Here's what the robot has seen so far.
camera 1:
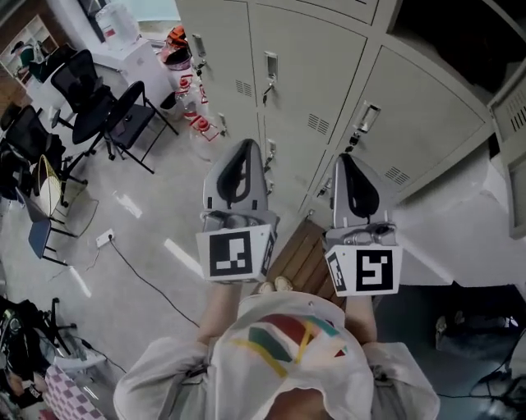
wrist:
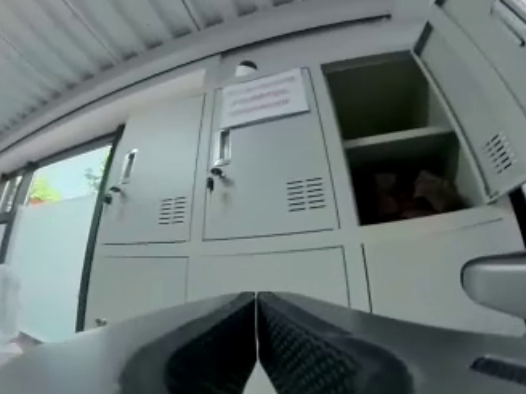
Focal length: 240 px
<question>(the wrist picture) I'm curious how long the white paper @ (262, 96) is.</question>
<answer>~21.1 centimeters.</answer>
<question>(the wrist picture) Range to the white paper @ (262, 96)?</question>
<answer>~57.7 centimeters.</answer>
